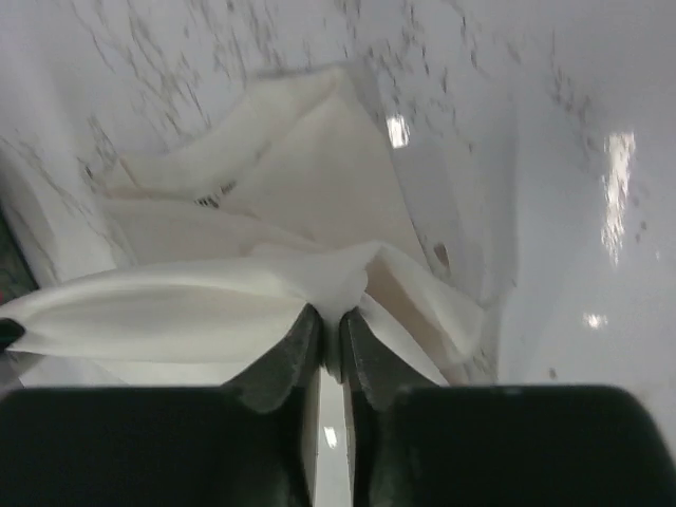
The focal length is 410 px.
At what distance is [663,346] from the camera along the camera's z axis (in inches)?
7.96

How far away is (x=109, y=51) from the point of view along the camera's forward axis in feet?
0.914

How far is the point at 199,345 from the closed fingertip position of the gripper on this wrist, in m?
0.096

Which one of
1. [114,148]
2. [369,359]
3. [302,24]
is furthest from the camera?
[114,148]

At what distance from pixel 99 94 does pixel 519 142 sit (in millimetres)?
289

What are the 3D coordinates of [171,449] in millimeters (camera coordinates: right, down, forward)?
(-12, 15, 31)

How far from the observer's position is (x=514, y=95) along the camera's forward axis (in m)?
0.184

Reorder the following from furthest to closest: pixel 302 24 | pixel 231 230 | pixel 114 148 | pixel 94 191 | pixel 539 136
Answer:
pixel 94 191
pixel 114 148
pixel 231 230
pixel 302 24
pixel 539 136

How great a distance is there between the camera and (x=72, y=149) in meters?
0.344

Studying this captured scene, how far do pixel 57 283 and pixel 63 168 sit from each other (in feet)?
0.533

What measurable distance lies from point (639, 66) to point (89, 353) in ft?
1.005

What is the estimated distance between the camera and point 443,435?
0.111ft

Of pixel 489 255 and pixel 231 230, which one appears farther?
pixel 231 230

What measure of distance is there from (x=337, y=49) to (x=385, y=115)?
41mm

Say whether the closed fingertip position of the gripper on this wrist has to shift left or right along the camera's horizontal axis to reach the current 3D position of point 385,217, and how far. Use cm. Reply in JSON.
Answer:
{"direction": "right", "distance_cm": 3.0}

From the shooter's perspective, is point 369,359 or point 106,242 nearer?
point 369,359

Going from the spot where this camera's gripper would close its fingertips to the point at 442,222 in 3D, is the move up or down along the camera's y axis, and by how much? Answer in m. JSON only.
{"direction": "up", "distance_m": 0.038}

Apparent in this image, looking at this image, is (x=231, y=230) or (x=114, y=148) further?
(x=114, y=148)

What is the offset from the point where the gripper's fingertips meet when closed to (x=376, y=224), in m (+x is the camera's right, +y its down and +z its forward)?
(0.026, -0.038, 0.096)

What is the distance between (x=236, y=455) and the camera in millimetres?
46

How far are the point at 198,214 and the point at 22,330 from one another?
0.135 metres

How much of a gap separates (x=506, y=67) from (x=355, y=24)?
0.075 m

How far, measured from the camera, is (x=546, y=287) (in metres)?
0.216

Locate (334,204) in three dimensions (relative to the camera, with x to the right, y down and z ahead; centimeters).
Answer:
(-0.1, -3.0, 25.2)

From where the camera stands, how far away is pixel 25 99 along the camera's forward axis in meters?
0.342

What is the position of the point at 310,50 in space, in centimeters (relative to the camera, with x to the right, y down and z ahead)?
(-1.4, -10.8, 21.7)

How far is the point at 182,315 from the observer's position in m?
0.211
